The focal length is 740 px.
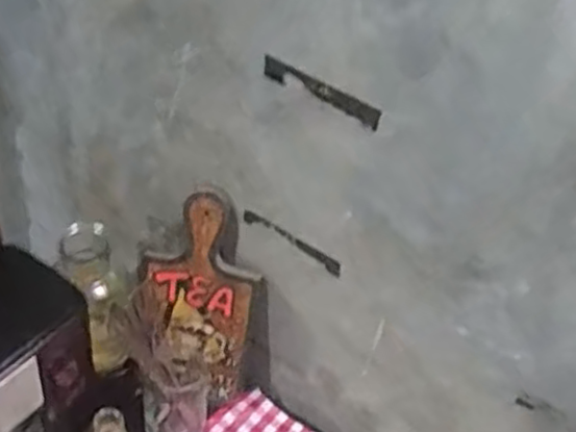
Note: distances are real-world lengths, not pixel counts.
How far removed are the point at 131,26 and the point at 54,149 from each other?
28.9 cm

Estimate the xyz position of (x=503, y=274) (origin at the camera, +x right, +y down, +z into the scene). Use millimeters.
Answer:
(183, 53, 666)

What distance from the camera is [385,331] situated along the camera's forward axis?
2.586ft

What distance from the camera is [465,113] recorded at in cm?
61.1

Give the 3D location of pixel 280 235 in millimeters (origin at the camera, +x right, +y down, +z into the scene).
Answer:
(-11, 23, 807)

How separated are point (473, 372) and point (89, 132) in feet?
1.77

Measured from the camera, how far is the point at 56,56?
907mm

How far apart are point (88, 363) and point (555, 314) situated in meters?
0.56

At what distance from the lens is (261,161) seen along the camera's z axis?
761mm

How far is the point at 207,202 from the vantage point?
829 millimetres

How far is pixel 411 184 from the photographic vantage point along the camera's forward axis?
0.67m

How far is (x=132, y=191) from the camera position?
0.94 m

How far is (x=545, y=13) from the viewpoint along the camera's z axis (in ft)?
1.76

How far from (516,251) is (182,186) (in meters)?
0.41

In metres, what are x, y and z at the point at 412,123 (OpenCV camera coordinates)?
(0.100, -0.074, 0.641)

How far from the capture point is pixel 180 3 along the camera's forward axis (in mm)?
742

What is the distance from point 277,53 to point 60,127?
1.377 feet

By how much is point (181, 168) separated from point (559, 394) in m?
0.47
